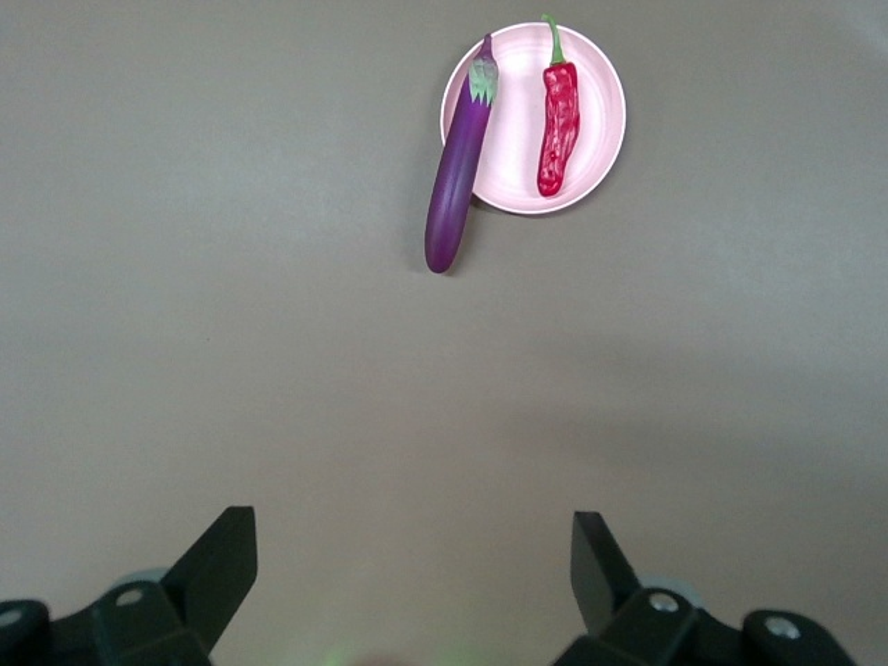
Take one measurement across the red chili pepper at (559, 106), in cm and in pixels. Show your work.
Real span ≈ 3.5 cm
Endpoints: (545, 106), (578, 107)
Span in the image = sqrt((578 - 545)^2 + (107 - 106)^2) = 33 px
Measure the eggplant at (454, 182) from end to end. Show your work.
Real span ≈ 25.1 cm
Endpoints: (434, 270), (489, 35)
Span in the image = sqrt((489 - 434)^2 + (270 - 35)^2) = 241 px
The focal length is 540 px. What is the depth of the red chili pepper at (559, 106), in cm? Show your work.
Depth = focal length * real span / span in the image = 540 * 3.5 / 33 = 57.3 cm
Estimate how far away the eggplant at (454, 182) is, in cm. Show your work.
Depth = focal length * real span / span in the image = 540 * 25.1 / 241 = 56.2 cm
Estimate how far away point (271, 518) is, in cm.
68.5
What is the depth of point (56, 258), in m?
0.650
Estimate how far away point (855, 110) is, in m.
0.583
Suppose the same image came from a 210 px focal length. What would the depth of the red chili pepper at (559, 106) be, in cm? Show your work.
Depth = focal length * real span / span in the image = 210 * 3.5 / 33 = 22.3 cm
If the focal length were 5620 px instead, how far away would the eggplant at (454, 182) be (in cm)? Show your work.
Depth = focal length * real span / span in the image = 5620 * 25.1 / 241 = 585.3 cm
